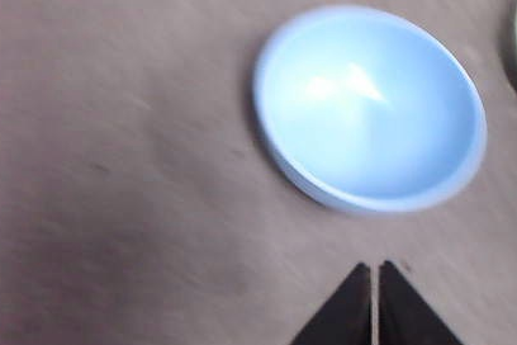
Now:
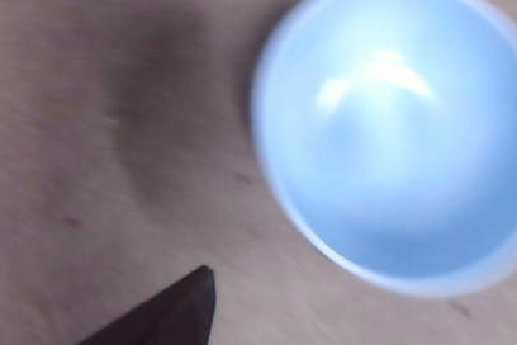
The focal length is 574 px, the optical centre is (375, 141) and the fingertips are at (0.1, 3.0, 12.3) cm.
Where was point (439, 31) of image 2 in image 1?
[399, 57]
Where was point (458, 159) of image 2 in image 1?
[407, 149]
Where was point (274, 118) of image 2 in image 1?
[272, 88]
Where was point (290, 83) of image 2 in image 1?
[285, 71]
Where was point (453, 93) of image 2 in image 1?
[404, 104]
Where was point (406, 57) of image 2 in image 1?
[373, 76]
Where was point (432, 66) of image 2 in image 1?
[391, 86]
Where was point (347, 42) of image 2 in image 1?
[331, 56]
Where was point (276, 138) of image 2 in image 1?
[269, 105]
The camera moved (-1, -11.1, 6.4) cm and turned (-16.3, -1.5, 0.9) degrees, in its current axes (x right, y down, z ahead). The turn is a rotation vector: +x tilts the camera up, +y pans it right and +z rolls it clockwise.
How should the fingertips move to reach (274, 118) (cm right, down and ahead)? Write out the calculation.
Same point in image 1: (272, 88)
Lens distortion: small
Without the rotation = (272, 88) rotated by (16.3, 1.5, -0.9) degrees = (279, -84)
Disparity in y = -84 - 118 = -202 px
Pixels from centre = -84 - 141 = -225 px
Depth = (focal length * move down - pixels from centre * move ahead) / disparity = (574 * (-11.1) - (-225) * 6.4) / (-202) = (-6371.4 - (-1440)) / (-202) = -4931.4 / (-202) = 24.4 cm
Right of the camera = (x - centre x) * depth / focal length = (274 - 375) * 24.4 / 574 = -4.3 cm
Down from the camera = (y - centre y) * depth / focal length = (118 - 141) * 24.4 / 574 = -1.0 cm
From the fingertips = (right, down, depth) - fingertips = (-4.3, -1.0, 24.4) - (0.1, 3.0, 12.3) = (-4.4, -4.0, 12.1) cm
Between the fingers? no
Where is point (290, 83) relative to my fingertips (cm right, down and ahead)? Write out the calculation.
Same point in image 1: (285, 71)
Lens distortion: small
Without the rotation = (285, 71) rotated by (16.3, 1.5, -0.9) degrees = (291, -104)
Disparity in y = -104 - 83 = -187 px
Pixels from centre = -104 - 141 = -245 px
Depth = (focal length * move down - pixels from centre * move ahead) / disparity = (574 * (-11.1) - (-245) * 6.4) / (-187) = (-6371.4 - (-1568)) / (-187) = -4803.4 / (-187) = 25.7 cm
Right of the camera = (x - centre x) * depth / focal length = (290 - 375) * 25.7 / 574 = -3.8 cm
Down from the camera = (y - centre y) * depth / focal length = (83 - 141) * 25.7 / 574 = -2.6 cm
From the fingertips = (right, down, depth) - fingertips = (-3.8, -2.6, 25.7) - (0.1, 3.0, 12.3) = (-3.9, -5.6, 13.4) cm
Between the fingers? no
